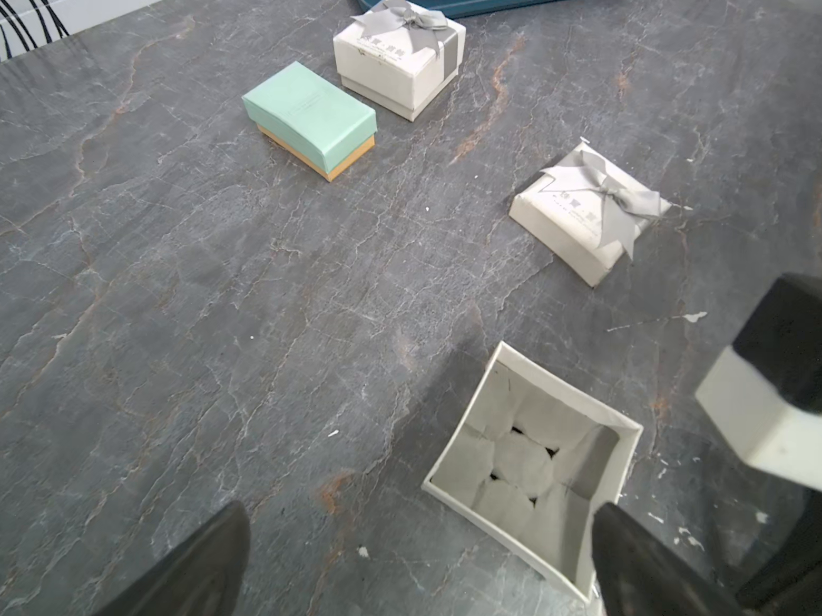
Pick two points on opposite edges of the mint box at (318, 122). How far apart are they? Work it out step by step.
Physical size ≈ 8.3 cm
Edges: (263, 82), (362, 154)
Size in pixels = √((362 - 263)² + (154 - 82)²) = 122 px
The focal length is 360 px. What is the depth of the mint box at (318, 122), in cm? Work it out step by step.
Depth = focal length × physical size / size in pixels = 360 × 8.3 / 122 = 24.5 cm
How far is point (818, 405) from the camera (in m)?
0.085
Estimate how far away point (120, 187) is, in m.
0.245
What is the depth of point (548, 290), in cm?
22.7
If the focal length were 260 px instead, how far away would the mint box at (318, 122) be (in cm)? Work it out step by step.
Depth = focal length × physical size / size in pixels = 260 × 8.3 / 122 = 17.7 cm
